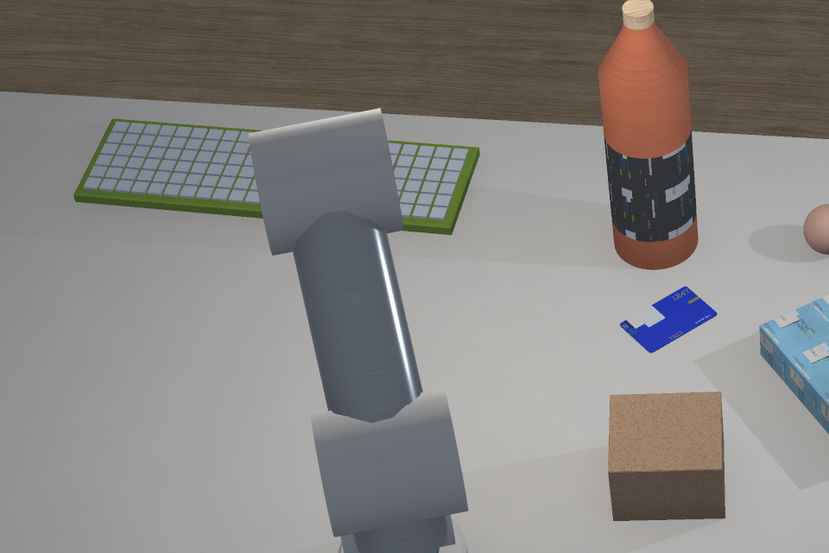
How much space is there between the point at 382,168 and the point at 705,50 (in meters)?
2.276

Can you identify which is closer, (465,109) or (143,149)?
(143,149)

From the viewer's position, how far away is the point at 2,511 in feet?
8.062

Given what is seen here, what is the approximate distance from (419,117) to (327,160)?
0.993 meters

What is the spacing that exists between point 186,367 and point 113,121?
403mm

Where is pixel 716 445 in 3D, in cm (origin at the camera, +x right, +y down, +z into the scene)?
(28.0, 15.6, 231.0)

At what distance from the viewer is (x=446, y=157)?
8.948 ft

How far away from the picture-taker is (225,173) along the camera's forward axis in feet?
9.035

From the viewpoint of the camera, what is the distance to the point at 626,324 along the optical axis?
2.534 m

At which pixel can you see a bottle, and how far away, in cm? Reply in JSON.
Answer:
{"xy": [648, 143], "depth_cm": 246.6}

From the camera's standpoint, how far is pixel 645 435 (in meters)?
2.329

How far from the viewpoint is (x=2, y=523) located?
244.7 centimetres

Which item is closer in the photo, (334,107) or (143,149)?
(143,149)

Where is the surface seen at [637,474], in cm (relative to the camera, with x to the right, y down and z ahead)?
(20.6, 18.3, 230.3)

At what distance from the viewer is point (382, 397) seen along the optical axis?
1.807m

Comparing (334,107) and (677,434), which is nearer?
(677,434)

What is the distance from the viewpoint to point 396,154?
2743 mm

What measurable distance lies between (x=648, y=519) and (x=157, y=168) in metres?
0.752
